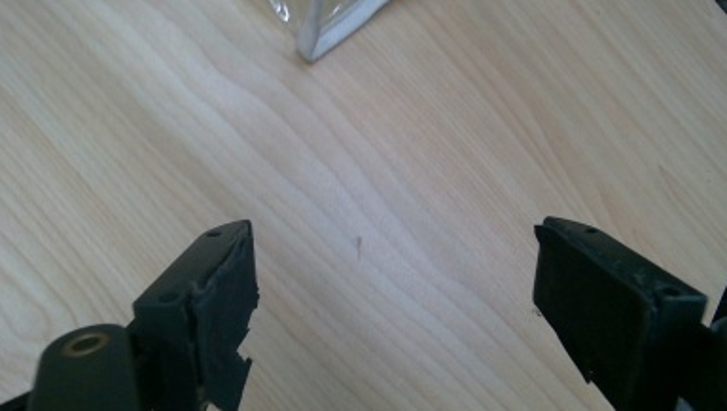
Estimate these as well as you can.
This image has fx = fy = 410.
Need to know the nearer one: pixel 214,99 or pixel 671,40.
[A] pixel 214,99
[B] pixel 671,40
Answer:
[A] pixel 214,99
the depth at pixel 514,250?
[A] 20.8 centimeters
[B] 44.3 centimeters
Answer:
[A] 20.8 centimeters
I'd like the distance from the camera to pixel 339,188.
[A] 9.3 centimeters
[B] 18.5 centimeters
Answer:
[B] 18.5 centimeters
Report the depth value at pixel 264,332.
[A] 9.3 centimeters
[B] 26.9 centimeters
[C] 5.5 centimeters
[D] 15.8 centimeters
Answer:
[D] 15.8 centimeters
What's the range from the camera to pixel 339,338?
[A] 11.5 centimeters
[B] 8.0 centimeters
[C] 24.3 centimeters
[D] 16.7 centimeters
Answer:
[D] 16.7 centimeters
